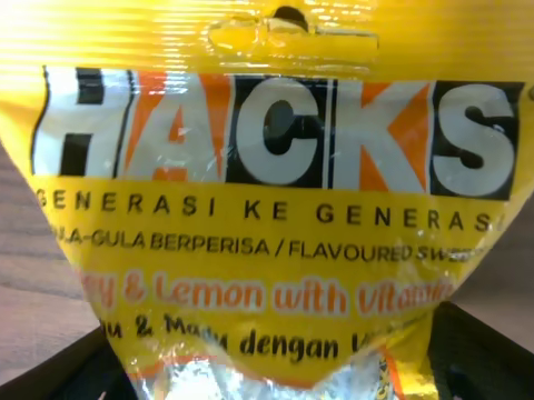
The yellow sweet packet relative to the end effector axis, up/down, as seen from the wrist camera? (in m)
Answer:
0.051 metres up
